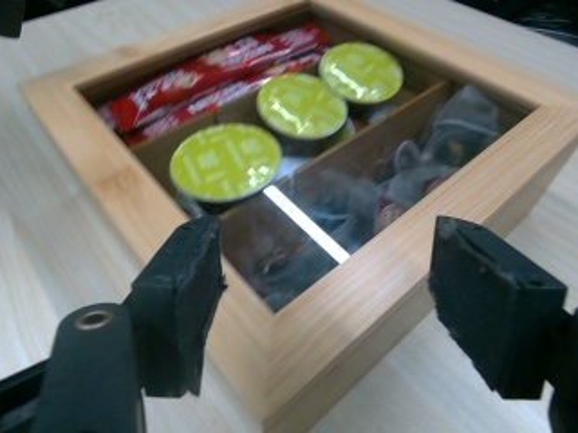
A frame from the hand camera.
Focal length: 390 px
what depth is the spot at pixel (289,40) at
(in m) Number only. 0.264
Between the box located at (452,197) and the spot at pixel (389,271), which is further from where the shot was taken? box located at (452,197)
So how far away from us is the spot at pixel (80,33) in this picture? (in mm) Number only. 446
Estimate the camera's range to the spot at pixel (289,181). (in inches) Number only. 7.6
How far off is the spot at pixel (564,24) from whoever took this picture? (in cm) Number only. 173.5
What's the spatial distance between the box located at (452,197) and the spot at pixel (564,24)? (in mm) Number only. 2134
